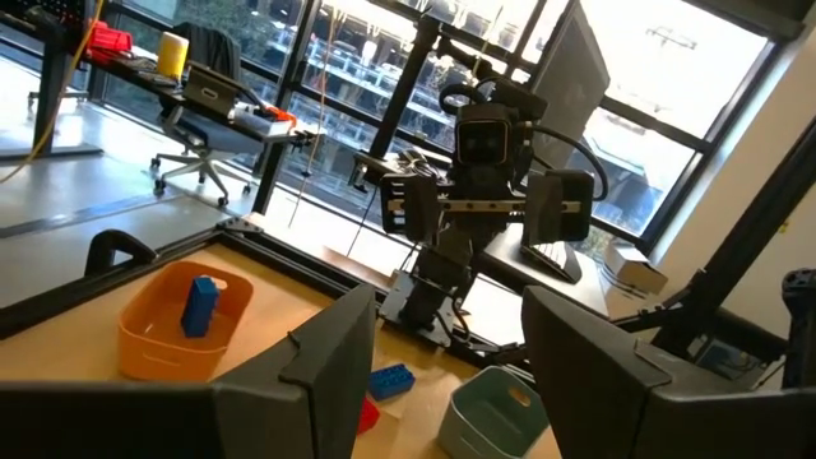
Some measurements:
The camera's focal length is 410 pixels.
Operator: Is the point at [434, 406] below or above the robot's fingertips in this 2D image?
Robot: Below.
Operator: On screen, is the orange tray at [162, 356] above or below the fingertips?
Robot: Below.
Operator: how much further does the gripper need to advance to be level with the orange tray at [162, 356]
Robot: Roughly 9.0 in.
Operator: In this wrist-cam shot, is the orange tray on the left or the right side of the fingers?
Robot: Left.
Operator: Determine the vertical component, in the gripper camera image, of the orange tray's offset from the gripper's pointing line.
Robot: 7.4 in down.
